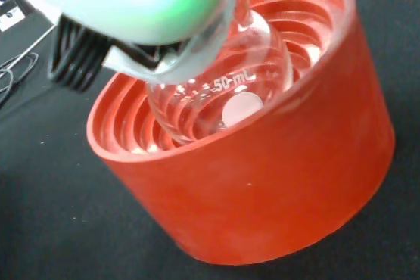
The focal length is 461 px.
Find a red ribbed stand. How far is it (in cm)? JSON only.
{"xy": [265, 189], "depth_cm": 12.4}
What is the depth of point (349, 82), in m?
0.12
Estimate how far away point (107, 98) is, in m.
0.17
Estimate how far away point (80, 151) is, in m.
0.26
